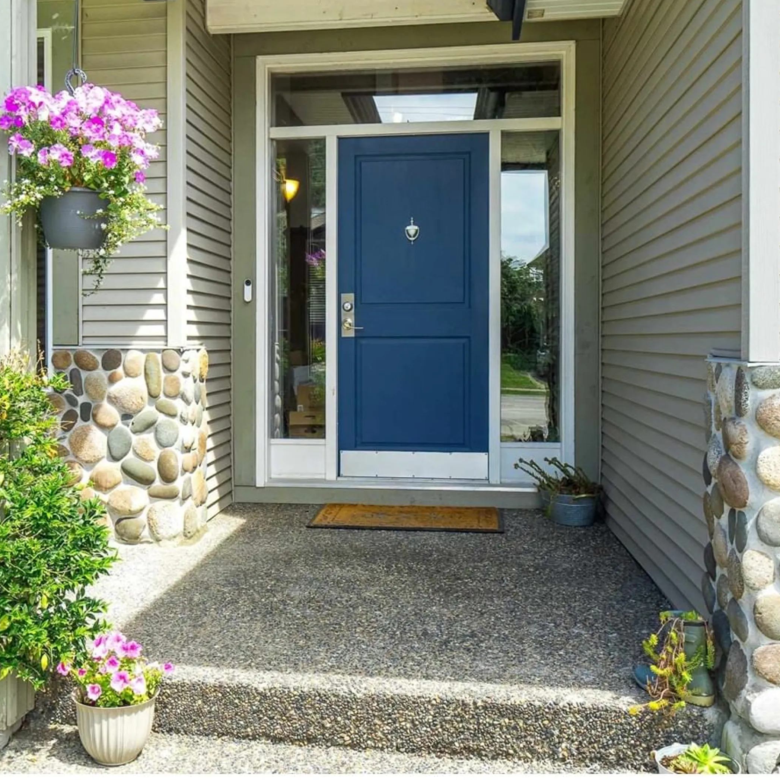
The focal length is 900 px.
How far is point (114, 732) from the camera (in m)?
2.346
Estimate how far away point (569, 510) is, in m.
4.242
